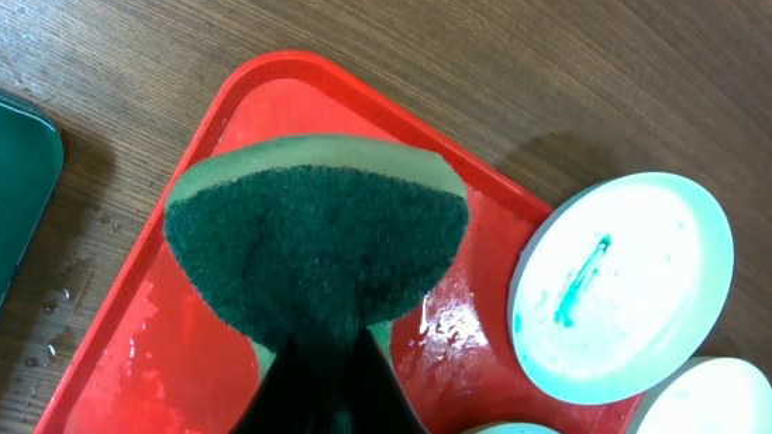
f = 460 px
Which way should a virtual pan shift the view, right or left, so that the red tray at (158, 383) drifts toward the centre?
left
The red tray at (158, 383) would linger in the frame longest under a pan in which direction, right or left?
left
